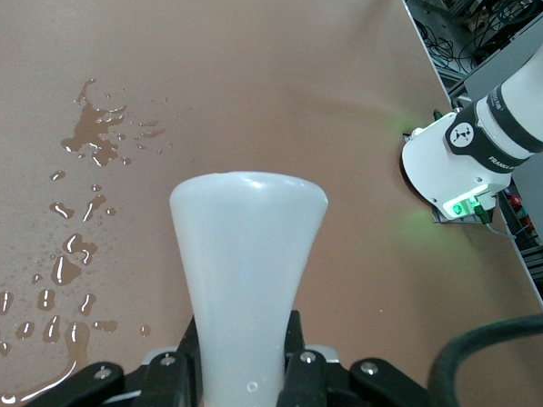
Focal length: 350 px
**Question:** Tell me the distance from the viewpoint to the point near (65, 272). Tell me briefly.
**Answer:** Roughly 0.338 m from the viewpoint.

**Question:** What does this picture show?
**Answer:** It shows a robot's view of a tan tabletop with spilled liquid on it, with a white flared object in the black gripper and a robot arm base at the upper right.

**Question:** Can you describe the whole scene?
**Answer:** A black gripper holds a smooth, translucent white object that is wider at its far end, above a tan surface. Puddles and drops of liquid are scattered on the left side of the surface. At the upper right is the white and dark grey base of a robot arm with a glowing green light, with cables and equipment beyond the edge.

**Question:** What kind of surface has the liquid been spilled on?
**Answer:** It is a flat, smooth tan or brown tabletop.

